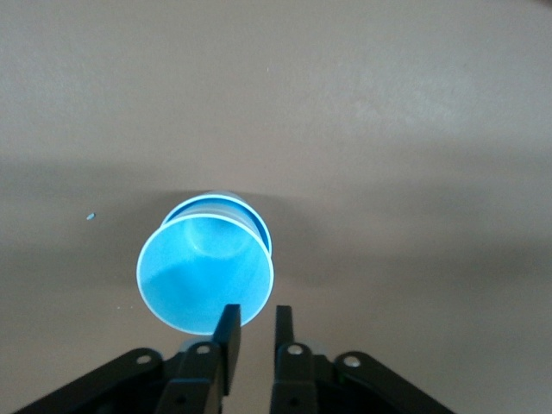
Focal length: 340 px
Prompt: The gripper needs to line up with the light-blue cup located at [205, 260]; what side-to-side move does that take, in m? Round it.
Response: It comes to 0.05m left.

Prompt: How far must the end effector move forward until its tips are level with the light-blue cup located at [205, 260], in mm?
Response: About 113mm along the axis.

